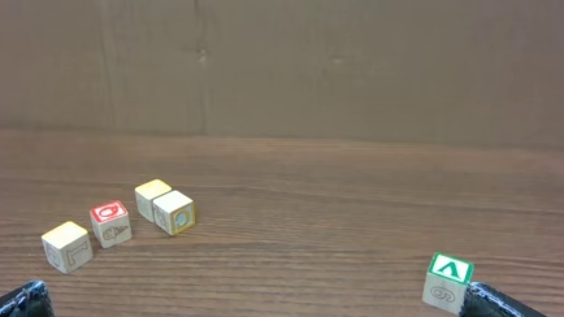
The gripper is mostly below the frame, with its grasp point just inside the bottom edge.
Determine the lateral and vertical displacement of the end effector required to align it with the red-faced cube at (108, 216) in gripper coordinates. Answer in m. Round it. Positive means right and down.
-0.14, 0.15
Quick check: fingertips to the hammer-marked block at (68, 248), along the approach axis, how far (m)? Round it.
0.23
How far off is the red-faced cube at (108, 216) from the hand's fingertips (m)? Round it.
0.34
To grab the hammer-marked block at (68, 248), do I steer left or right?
left
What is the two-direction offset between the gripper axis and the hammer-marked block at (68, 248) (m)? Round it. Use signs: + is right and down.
-0.17, 0.16
